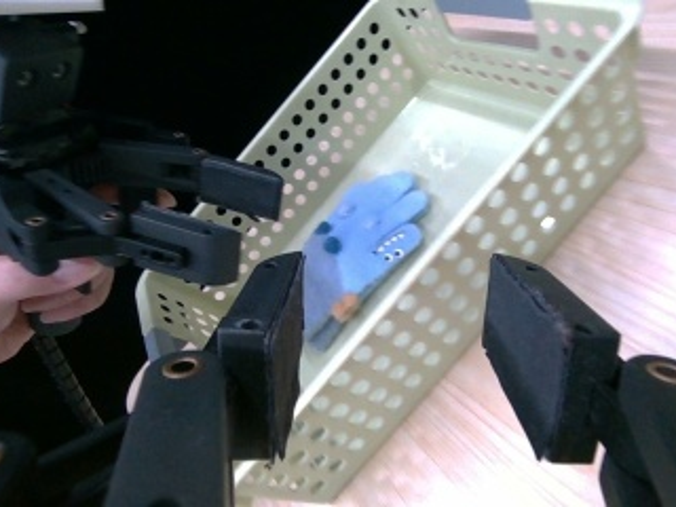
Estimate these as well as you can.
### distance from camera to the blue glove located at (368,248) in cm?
30.3 cm

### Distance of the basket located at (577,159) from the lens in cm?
21.7 cm

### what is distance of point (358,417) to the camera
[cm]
22.3 cm

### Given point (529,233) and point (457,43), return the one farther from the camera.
point (457,43)

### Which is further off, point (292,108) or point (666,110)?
point (292,108)

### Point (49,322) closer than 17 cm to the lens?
no

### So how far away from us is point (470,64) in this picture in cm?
32.0 cm

